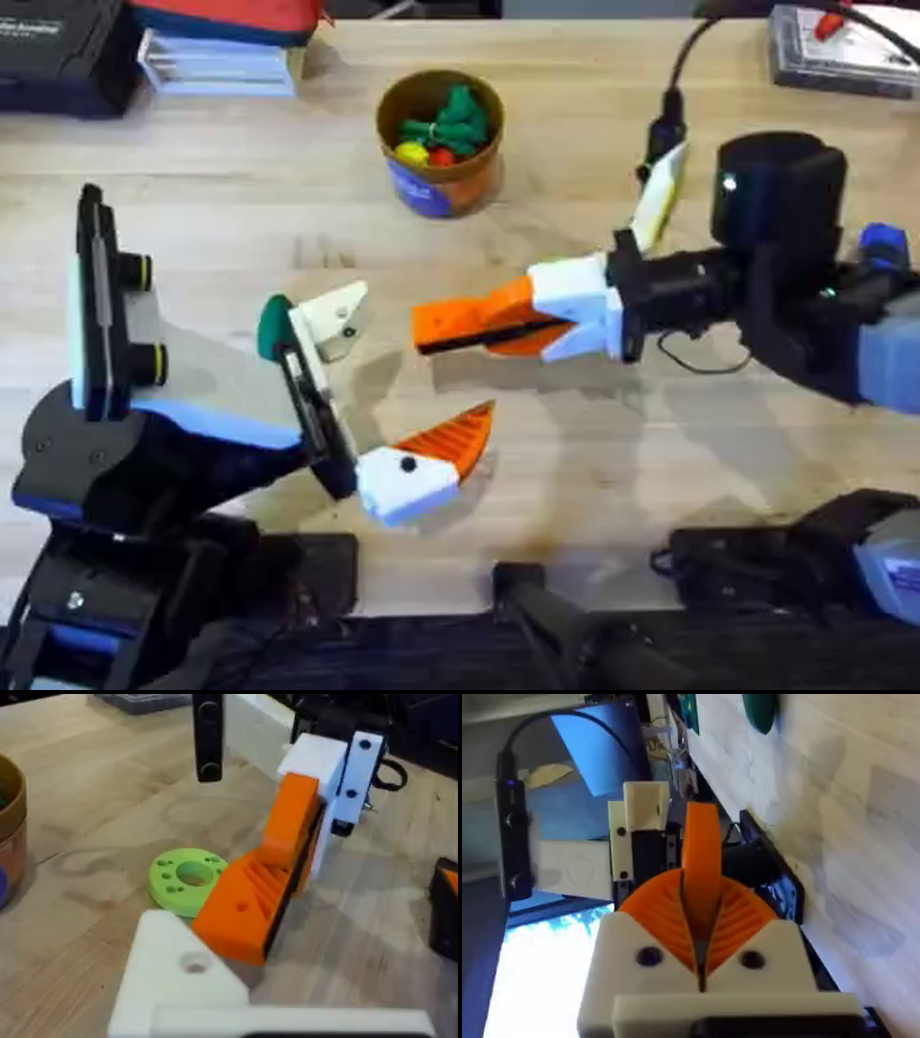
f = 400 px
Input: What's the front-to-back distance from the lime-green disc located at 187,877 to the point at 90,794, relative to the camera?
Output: Around 0.090 m deeper.
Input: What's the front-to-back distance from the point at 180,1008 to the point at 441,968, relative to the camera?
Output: Around 0.291 m deeper.
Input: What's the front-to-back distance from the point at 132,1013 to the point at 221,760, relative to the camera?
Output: Around 0.269 m deeper.
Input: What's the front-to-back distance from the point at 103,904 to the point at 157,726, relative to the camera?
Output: Around 0.349 m deeper.
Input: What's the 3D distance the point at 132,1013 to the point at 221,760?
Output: That's roughly 0.306 m.
